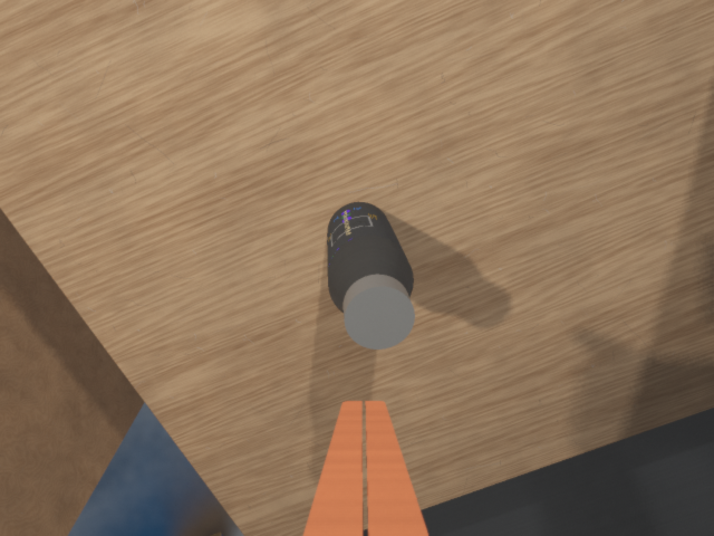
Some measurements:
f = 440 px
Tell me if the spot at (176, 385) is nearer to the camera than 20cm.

No.

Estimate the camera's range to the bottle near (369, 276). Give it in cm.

~19.2cm.

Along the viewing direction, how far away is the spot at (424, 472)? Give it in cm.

~38.4cm.

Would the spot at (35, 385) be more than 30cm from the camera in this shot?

Yes.

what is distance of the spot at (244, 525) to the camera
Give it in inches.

~15.5in.

